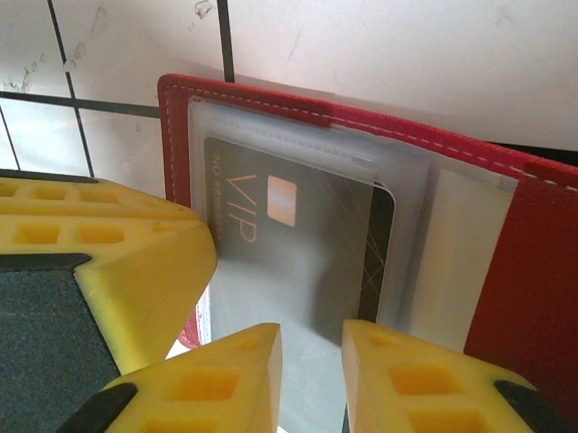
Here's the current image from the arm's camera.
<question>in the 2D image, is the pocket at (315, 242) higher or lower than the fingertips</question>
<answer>higher</answer>
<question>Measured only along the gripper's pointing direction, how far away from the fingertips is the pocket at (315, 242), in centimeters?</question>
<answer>1.2</answer>
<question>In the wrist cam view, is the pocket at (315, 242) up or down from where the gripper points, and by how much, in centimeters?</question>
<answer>up: 2.0</answer>
